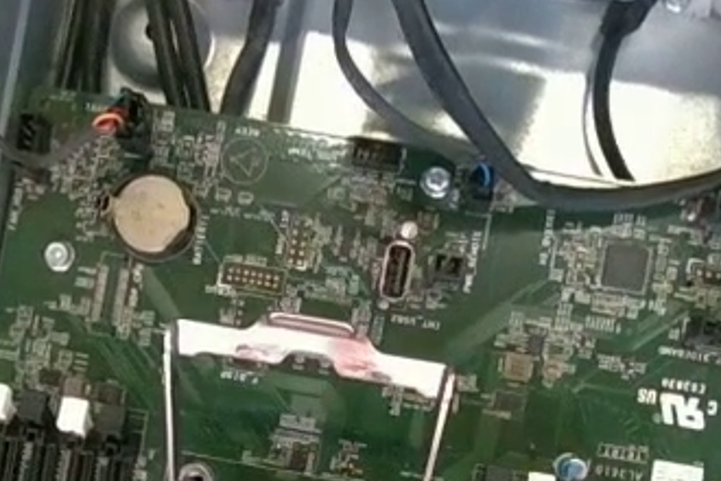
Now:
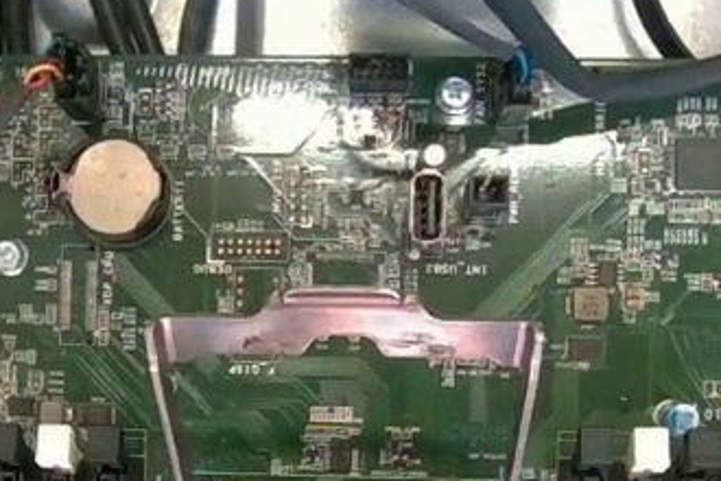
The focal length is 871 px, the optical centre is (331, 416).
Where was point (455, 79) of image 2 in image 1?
[438, 169]
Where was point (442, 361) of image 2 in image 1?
[392, 394]
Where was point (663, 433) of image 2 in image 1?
[550, 479]
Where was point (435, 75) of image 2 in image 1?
[423, 162]
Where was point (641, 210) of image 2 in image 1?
[571, 298]
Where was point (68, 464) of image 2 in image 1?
[81, 430]
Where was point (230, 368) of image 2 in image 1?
[222, 372]
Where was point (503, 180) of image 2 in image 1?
[461, 258]
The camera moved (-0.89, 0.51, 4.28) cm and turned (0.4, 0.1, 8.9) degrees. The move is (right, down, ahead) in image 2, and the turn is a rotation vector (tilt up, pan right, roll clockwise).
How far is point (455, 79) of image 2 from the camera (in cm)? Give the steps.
Match in image 1: (438, 169)
Lens distortion: small
Corrected for the turn = (438, 169) rotated by (-0.4, -0.1, -8.9) degrees = (397, 162)
Parallax in y = 162 - 79 = 83 px
Pixels from centre = 162 - 416 = -254 px
Depth = (focal length · move down - pixels from centre · move ahead) / parallax = (871 · 0.51 - (-254) · 4.28) / 83 = (444.21 - (-1087.12)) / 83 = 1531.33 / 83 = 18.4 cm
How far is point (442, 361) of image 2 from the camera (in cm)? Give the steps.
Match in image 1: (392, 394)
Lens distortion: small
Corrected for the turn = (392, 394) rotated by (-0.4, -0.1, -8.9) degrees = (387, 391)
Parallax in x = 387 - 442 = -55 px
Pixels from centre = 387 - 331 = 56 px
Depth = (focal length · move right - pixels from centre · move ahead) / parallax = (871 · (-0.89) - 56 · 4.28) / (-55) = (-775.19 - 239.68) / (-55) = -1014.87 / (-55) = 18.5 cm
